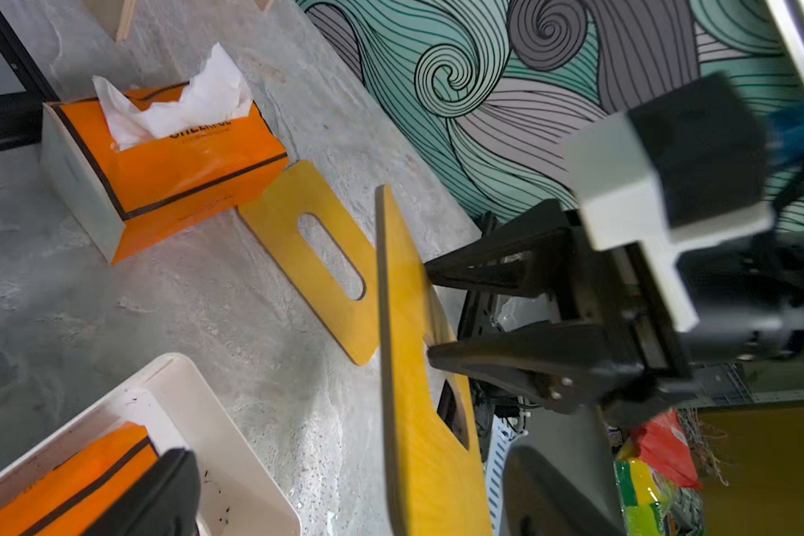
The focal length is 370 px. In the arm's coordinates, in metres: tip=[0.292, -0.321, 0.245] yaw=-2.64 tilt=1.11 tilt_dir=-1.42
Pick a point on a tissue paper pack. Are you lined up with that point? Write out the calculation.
Tissue paper pack: at (137, 193)
Spot straight below the gripper: (159, 481)
Offset right in the image ≈ -0.066 m
Offset up in the image ≈ 0.149 m
Image right, in the arm's axes = (cos(yaw), sin(yaw)) = (cos(-2.64), sin(-2.64)) = (-0.877, -0.481)
Image up, in the arm's axes = (-sin(yaw), cos(yaw)) = (0.481, -0.877)
Move = offset right * image right + offset up * image up = -0.066 * (-0.877, -0.481) + 0.149 * (0.481, -0.877) = (0.130, -0.099) m
New position = tip + move = (0.292, -0.321) + (0.130, -0.099) = (0.422, -0.420) m
Distance to move = sqrt(0.130^2 + (-0.099)^2) = 0.163 m
Lined up (within 0.02 m)? 0.163 >= 0.02, so no
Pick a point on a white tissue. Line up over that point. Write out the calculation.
White tissue: at (214, 101)
Spot straight below the gripper: (159, 481)
Offset right in the image ≈ -0.038 m, after correcting for the viewing angle (in raw pixels, the point is right of the landing spot)
Offset up in the image ≈ 0.227 m
Image right, in the arm's axes = (cos(yaw), sin(yaw)) = (cos(-2.64), sin(-2.64)) = (-0.877, -0.481)
Image up, in the arm's axes = (-sin(yaw), cos(yaw)) = (0.481, -0.877)
Move = offset right * image right + offset up * image up = -0.038 * (-0.877, -0.481) + 0.227 * (0.481, -0.877) = (0.143, -0.181) m
New position = tip + move = (0.292, -0.321) + (0.143, -0.181) = (0.435, -0.502) m
Distance to move = sqrt(0.143^2 + (-0.181)^2) = 0.231 m
Lined up to begin with (within 0.02 m)? 0.231 >= 0.02, so no
